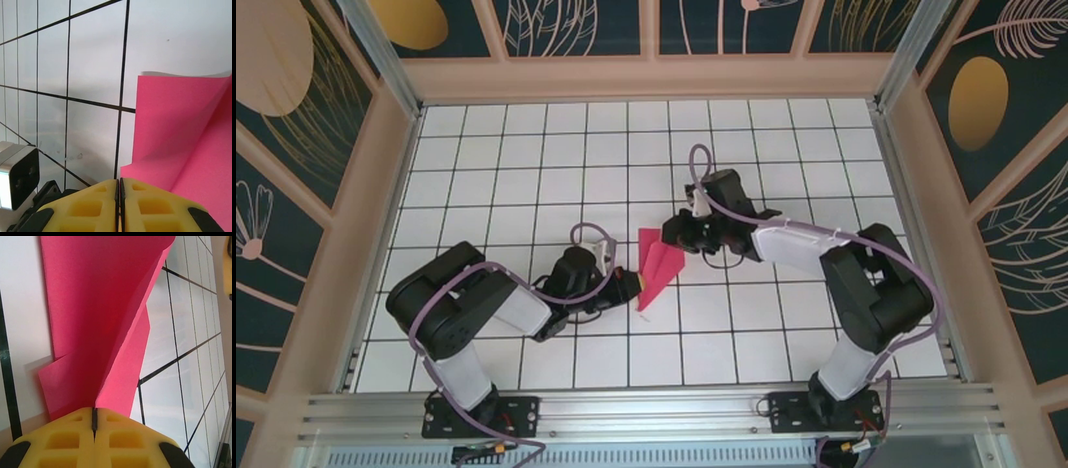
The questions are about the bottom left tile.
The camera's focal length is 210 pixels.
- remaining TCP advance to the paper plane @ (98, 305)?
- It's 3.9 cm.
